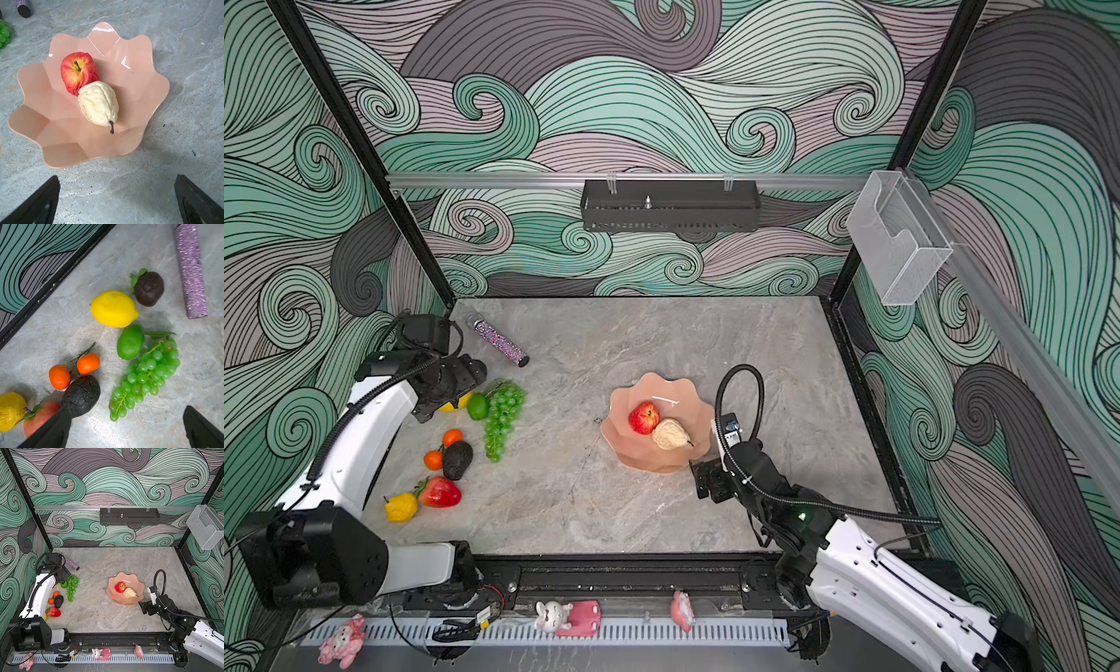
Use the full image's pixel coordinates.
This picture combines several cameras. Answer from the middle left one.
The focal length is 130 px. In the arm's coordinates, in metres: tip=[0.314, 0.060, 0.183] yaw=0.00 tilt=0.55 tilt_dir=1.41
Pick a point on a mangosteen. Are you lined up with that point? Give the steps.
Mangosteen: at (149, 288)
Where the gripper would land: (117, 371)
Error right in the image ≈ 0.055 m
Error up in the image ≈ 0.144 m
Image right, in the arm's axes = (cos(yaw), sin(yaw)) = (cos(0.00), sin(0.00)) = (1.000, 0.000)
Image up, in the arm's axes = (-sin(yaw), cos(yaw)) = (0.000, 1.000)
Move = error right × image right + error up × image up = 0.055 × (1.000, 0.000) + 0.144 × (0.000, 1.000) = (0.055, 0.144) m
Goal = tip + move = (0.314, 0.060) + (0.055, 0.144) = (0.369, 0.204) m
Distance to move = √(0.055² + 0.144²) = 0.154 m
Lined up (within 0.02 m)? 0.154 ≥ 0.02, so no
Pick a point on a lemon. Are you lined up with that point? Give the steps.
Lemon: at (114, 309)
Where the gripper would land: (117, 371)
Error right in the image ≈ -0.008 m
Error up in the image ≈ 0.106 m
Image right, in the arm's axes = (cos(yaw), sin(yaw)) = (cos(0.00), sin(0.00)) = (1.000, 0.000)
Image up, in the arm's axes = (-sin(yaw), cos(yaw)) = (0.000, 1.000)
Move = error right × image right + error up × image up = -0.008 × (1.000, 0.000) + 0.106 × (0.000, 1.000) = (-0.008, 0.106) m
Goal = tip + move = (0.314, 0.060) + (-0.008, 0.106) = (0.306, 0.166) m
Distance to move = √((-0.008)² + 0.106²) = 0.106 m
Lined up (within 0.02 m)? 0.106 ≥ 0.02, so no
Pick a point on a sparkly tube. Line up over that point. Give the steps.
Sparkly tube: at (190, 272)
Where the gripper would land: (117, 371)
Error right in the image ≈ 0.148 m
Error up in the image ≈ 0.190 m
Image right, in the arm's axes = (cos(yaw), sin(yaw)) = (cos(0.00), sin(0.00)) = (1.000, 0.000)
Image up, in the arm's axes = (-sin(yaw), cos(yaw)) = (0.000, 1.000)
Move = error right × image right + error up × image up = 0.148 × (1.000, 0.000) + 0.190 × (0.000, 1.000) = (0.148, 0.190) m
Goal = tip + move = (0.314, 0.060) + (0.148, 0.190) = (0.462, 0.250) m
Distance to move = √(0.148² + 0.190²) = 0.241 m
Lined up to begin with (within 0.02 m)? 0.241 ≥ 0.02, so no
